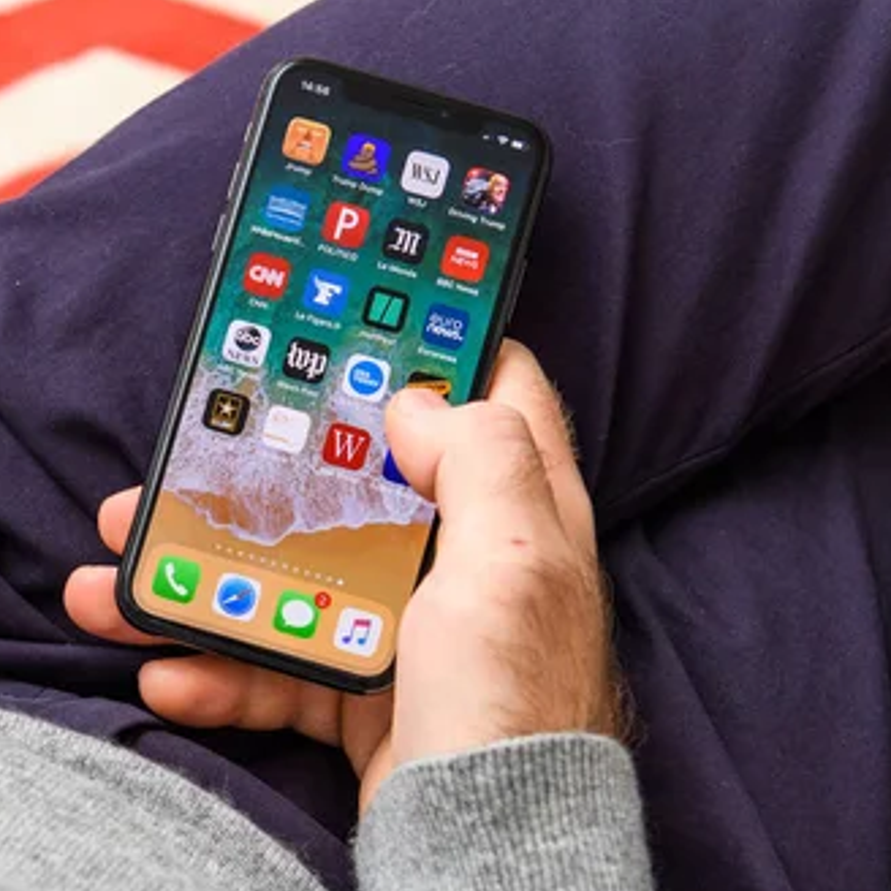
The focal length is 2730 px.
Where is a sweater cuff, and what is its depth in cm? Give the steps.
Position in the image: (514, 865)
Edge pixels: (357, 859), (650, 873)
Apparent span = sqrt((650 - 357)^2 + (873 - 859)^2) = 293 px
Actual span ≈ 6.6 cm
Distance from the camera = focal length * actual span / apparent span = 2730 * 6.6 / 293 = 61.5 cm
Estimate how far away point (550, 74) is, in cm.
69.1
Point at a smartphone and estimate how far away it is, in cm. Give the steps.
Position in the image: (324, 365)
Edge pixels: (237, 653), (416, 93)
Apparent span = sqrt((416 - 237)^2 + (653 - 93)^2) = 588 px
Actual span ≈ 14.7 cm
Distance from the camera = focal length * actual span / apparent span = 2730 * 14.7 / 588 = 68.2 cm
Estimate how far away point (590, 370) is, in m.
0.687
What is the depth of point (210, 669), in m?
0.679
